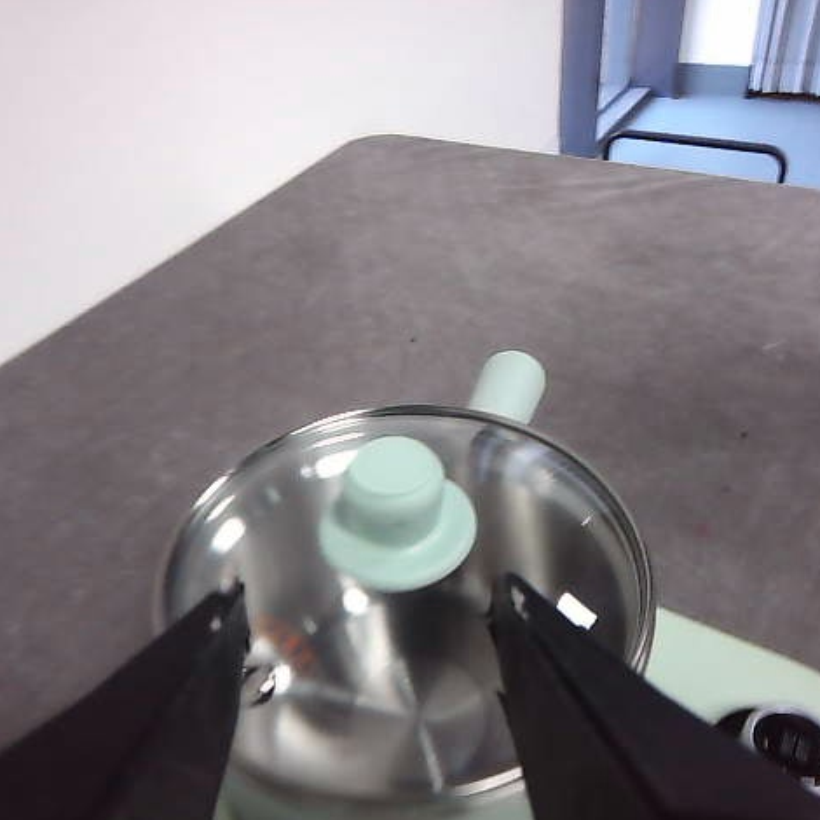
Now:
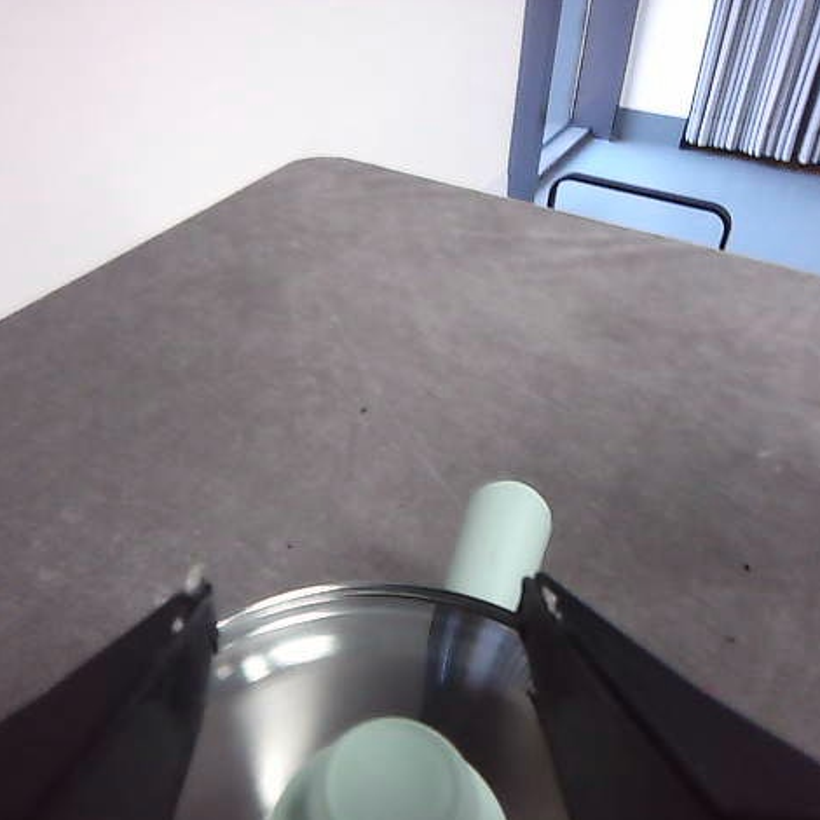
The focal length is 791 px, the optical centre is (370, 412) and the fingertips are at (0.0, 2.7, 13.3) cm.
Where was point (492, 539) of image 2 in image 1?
[496, 390]
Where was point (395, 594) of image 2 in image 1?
[417, 417]
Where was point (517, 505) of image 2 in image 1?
[516, 365]
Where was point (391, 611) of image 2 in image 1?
[415, 425]
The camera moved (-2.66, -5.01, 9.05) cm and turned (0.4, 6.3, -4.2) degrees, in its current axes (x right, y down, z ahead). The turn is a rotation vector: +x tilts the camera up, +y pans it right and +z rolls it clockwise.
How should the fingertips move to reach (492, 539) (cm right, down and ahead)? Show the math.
In image 1: (496, 390)
Lens distortion: small
With the camera's turn undone = (496, 390) rotated by (-0.4, -6.3, 4.2) degrees = (409, 402)
Disparity in y = 402 - 539 = -137 px
Pixels from centre = 402 - 412 = -10 px
Depth = (focal length * move down - pixels from centre * move ahead) / disparity = (791 * (-5.01) - (-10) * 9.05) / (-137) = (-3962.91 - (-90.5)) / (-137) = -3872.41 / (-137) = 28.3 cm
Right of the camera = (x - centre x) * depth / focal length = (492 - 370) * 28.3 / 791 = 4.4 cm
Down from the camera = (y - centre y) * depth / focal length = (539 - 412) * 28.3 / 791 = 4.5 cm
Offset = (right, down, depth) - fingertips = (4.4, 4.5, 28.3) - (0.0, 2.7, 13.3) = (4.4, 1.8, 15.0) cm
Would closing now pinch that exact spot? no
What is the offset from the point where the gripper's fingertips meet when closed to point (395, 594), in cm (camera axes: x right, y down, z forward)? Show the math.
In image 1: (417, 417)
Lens distortion: small
With the camera's turn undone = (417, 417) rotated by (-0.4, -6.3, 4.2) degrees = (329, 423)
Disparity in y = 423 - 594 = -171 px
Pixels from centre = 423 - 412 = 11 px
Depth = (focal length * move down - pixels from centre * move ahead) / disparity = (791 * (-5.01) - 11 * 9.05) / (-171) = (-3962.91 - 99.55) / (-171) = -4062.46 / (-171) = 23.8 cm
Right of the camera = (x - centre x) * depth / focal length = (395 - 370) * 23.8 / 791 = 0.8 cm
Down from the camera = (y - centre y) * depth / focal length = (594 - 412) * 23.8 / 791 = 5.5 cm
Offset = (right, down, depth) - fingertips = (0.8, 5.5, 23.8) - (0.0, 2.7, 13.3) = (0.8, 2.8, 10.5) cm
Would closing now pinch that exact spot? no
